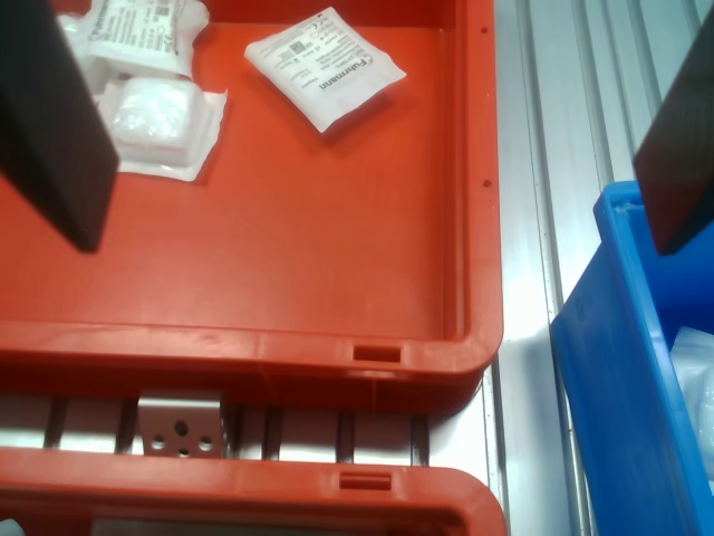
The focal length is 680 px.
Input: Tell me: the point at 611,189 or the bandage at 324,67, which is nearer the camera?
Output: The point at 611,189 is the nearer one.
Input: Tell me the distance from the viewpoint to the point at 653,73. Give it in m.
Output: Around 0.473 m.
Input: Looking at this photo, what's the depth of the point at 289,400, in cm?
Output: Maybe 35.7 cm.
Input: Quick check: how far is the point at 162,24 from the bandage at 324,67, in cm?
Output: About 11.2 cm apart.
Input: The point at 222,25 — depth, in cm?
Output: Around 49.6 cm.
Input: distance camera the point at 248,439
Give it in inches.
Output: Roughly 14.5 in.
